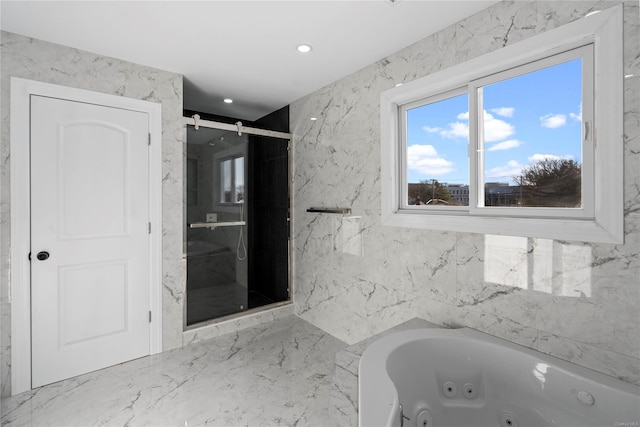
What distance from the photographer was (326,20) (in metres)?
1.89

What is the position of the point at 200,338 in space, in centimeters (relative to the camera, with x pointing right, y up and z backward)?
(-111, -116, -279)

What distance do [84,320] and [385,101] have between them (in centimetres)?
287

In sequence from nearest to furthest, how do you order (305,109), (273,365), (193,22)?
(193,22), (273,365), (305,109)

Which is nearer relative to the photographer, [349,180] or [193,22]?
[193,22]

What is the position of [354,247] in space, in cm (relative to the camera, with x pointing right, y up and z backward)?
(31, -30, -268)

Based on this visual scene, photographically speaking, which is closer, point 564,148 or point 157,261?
point 564,148

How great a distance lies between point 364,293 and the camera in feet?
8.47

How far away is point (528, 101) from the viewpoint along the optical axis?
5.66 feet

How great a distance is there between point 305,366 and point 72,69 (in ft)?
9.33

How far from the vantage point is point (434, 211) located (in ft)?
7.16

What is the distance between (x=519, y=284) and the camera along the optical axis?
5.45 ft

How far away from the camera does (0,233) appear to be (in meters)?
1.97

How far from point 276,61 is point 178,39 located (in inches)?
28.3

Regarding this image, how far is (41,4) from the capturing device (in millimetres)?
1735

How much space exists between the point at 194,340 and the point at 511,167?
9.43ft

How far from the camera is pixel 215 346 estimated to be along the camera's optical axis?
2709 mm

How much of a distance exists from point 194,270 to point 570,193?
2857mm

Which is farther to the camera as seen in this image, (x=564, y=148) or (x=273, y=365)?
(x=273, y=365)

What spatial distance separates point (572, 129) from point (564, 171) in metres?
0.21

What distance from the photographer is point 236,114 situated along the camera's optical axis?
395 cm

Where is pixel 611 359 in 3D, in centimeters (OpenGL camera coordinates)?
(133, -66, -137)

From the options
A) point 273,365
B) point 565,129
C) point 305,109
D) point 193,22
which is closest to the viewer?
point 565,129
